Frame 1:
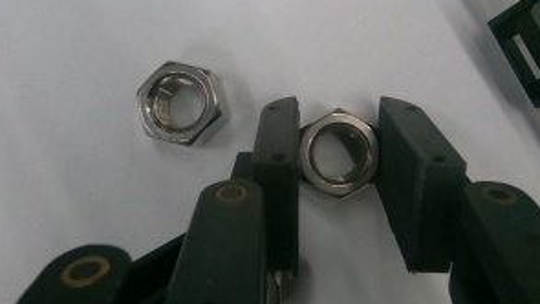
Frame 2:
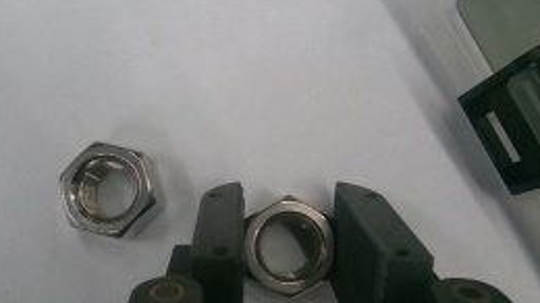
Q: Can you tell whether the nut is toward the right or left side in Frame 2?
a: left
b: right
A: a
